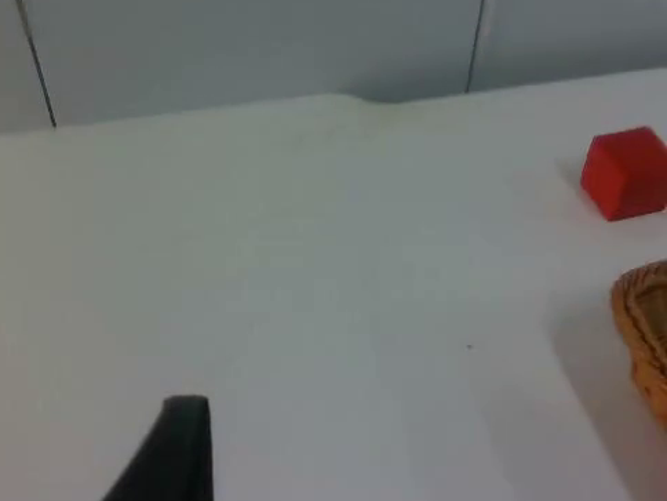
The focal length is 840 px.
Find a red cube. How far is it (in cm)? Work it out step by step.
Position in the image: (626, 173)
Opposite edges: (623, 131), (623, 218)
Apparent size = 218 - 131 = 87 px
Actual size ≈ 6.8 cm
Depth = focal length × actual size / apparent size = 840 × 6.8 / 87 = 65.7 cm
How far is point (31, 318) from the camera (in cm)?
63.0
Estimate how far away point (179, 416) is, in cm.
10.7
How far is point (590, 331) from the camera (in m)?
0.595
